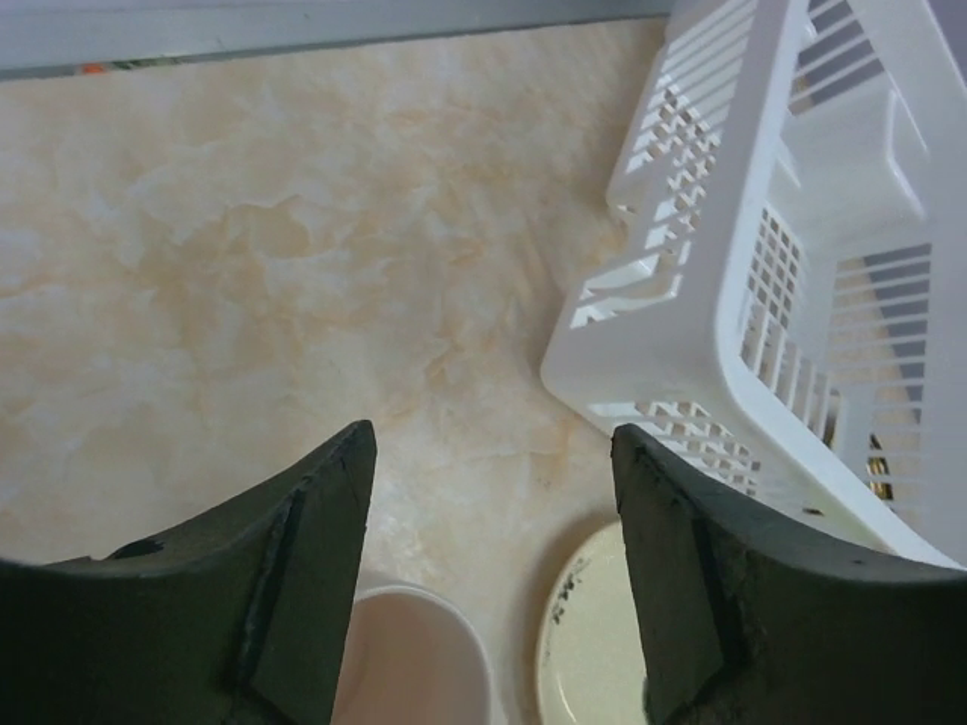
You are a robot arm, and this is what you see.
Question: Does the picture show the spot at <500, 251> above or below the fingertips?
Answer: Above.

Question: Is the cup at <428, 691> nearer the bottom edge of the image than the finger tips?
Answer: Yes.

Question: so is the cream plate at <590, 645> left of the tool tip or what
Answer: No.

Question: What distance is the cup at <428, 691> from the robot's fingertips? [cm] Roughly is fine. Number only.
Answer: 13

